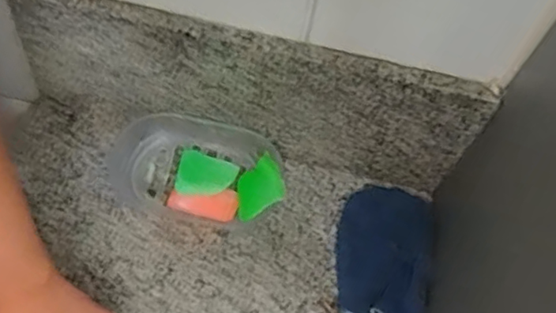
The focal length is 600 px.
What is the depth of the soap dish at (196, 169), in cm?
56.9
